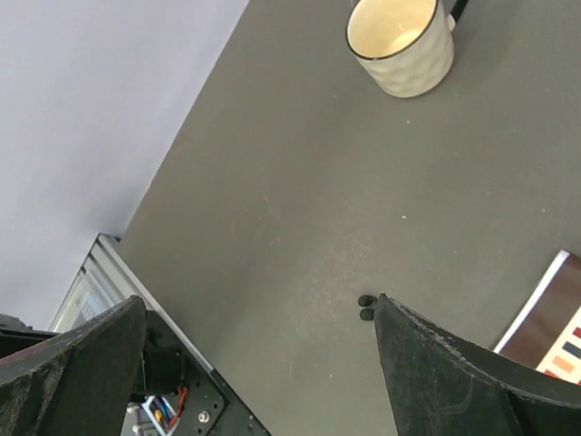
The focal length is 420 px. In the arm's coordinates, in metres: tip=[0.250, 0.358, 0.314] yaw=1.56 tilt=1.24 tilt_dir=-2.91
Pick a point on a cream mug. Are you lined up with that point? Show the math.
Cream mug: pixel (399, 31)
Spot straight below the gripper: (442, 346)
Gap right in the image ~ 0.004 m
Gap up in the image ~ 0.320 m
Image right, in the arm's axes = (cos(yaw), sin(yaw)) = (cos(1.56), sin(1.56)) = (0.011, 1.000)
Image up, in the arm's axes = (-sin(yaw), cos(yaw)) = (-1.000, 0.011)
Move = gap right * image right + gap up * image up = 0.004 * (0.011, 1.000) + 0.320 * (-1.000, 0.011) = (-0.320, 0.008) m
New position = tip + move = (0.250, 0.358) + (-0.320, 0.008) = (-0.070, 0.366) m
Distance to move = sqrt((-0.320)**2 + 0.008**2) = 0.320 m
Lined up (within 0.02 m)? 0.320 >= 0.02, so no
